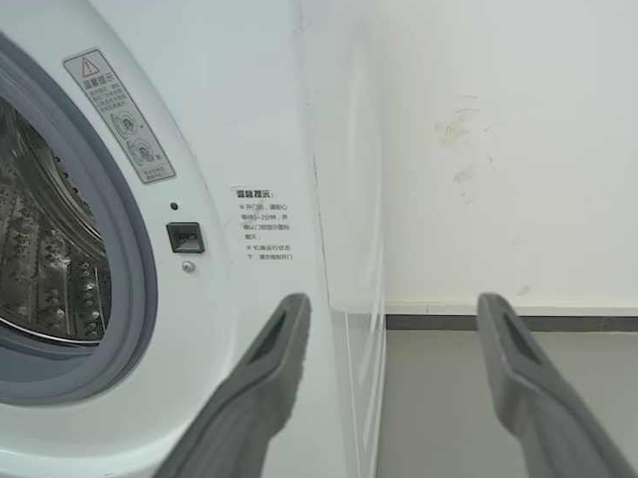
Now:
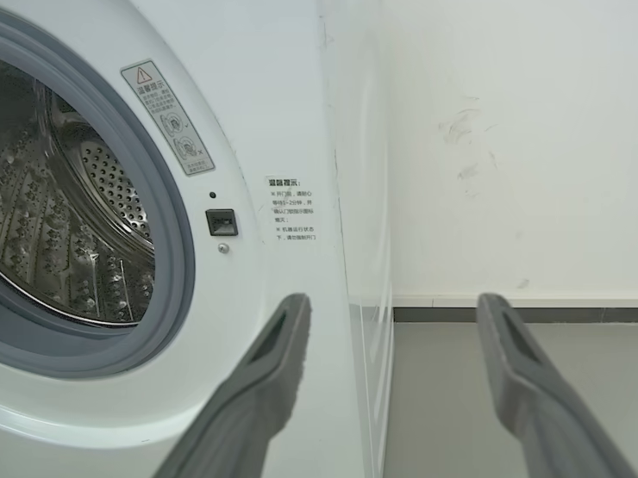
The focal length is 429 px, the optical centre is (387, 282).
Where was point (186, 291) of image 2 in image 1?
[148, 313]
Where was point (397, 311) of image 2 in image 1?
[389, 318]
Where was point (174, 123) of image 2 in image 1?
[127, 123]
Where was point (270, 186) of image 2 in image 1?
[238, 198]
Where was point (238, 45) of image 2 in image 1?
[196, 30]
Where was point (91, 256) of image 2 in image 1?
[63, 262]
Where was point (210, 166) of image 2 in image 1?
[170, 173]
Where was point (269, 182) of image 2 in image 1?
[237, 193]
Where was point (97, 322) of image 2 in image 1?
[62, 340]
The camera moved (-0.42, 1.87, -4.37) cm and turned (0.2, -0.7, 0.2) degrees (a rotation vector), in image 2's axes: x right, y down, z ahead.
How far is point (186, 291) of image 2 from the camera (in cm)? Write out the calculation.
Same point in image 1: (148, 313)
Lens distortion: small
Corrected for the turn = (148, 313) rotated by (-0.2, 0.7, -0.2) degrees = (155, 315)
Parallax in x = 155 - 186 = -31 px
Pixels from centre = 155 - 387 = -232 px
Depth = (focal length * move right - pixels from centre * move ahead) / parallax = (429 * (-0.42) - (-232) * (-4.37)) / (-31) = (-180.18 - 1013.84) / (-31) = -1194.02 / (-31) = 38.5 cm
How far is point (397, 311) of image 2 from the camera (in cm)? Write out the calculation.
Same point in image 1: (389, 318)
Lens distortion: small
Corrected for the turn = (389, 318) rotated by (-0.2, 0.7, -0.2) degrees = (394, 319)
Parallax in y = 319 - 311 = 8 px, too small to triangulate
Depth by eye ~ 104.3 cm
